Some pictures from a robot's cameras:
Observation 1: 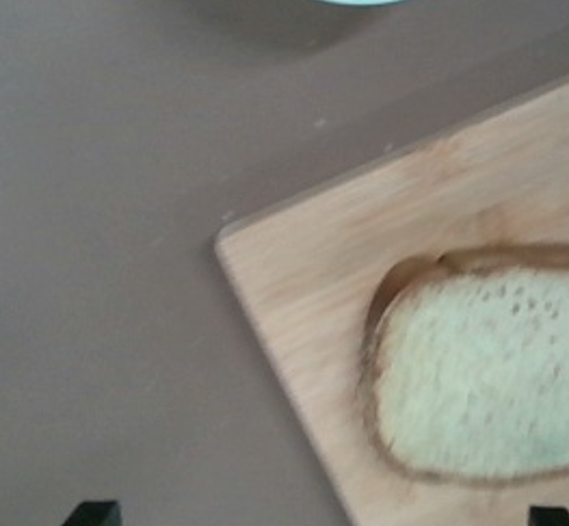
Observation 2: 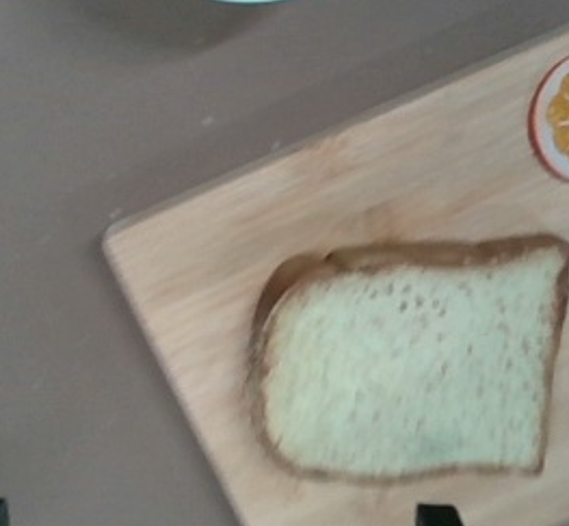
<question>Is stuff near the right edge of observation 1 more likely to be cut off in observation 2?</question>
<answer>No</answer>
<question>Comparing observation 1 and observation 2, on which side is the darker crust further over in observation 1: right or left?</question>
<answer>Right</answer>
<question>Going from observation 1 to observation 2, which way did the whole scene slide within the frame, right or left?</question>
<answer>Left</answer>
